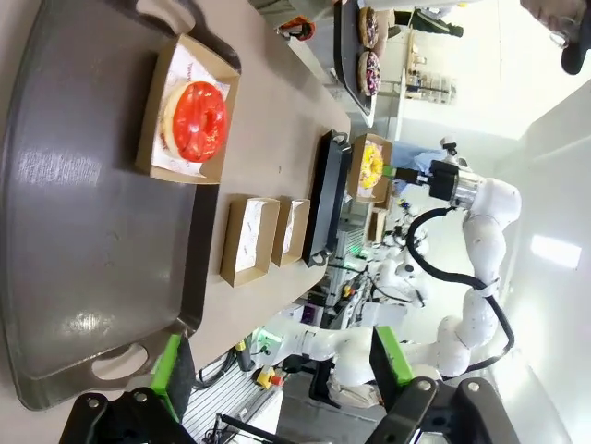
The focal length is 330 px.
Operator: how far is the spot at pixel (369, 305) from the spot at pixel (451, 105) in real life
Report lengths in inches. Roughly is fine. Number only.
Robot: 124
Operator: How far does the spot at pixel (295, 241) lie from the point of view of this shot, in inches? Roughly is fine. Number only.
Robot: 32
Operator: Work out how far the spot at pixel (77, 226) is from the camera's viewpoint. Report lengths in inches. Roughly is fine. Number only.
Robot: 10
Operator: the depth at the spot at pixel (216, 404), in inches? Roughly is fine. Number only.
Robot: 36
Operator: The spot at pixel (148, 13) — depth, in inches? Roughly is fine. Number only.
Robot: 11
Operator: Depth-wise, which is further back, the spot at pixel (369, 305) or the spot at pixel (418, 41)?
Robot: spot at pixel (418, 41)
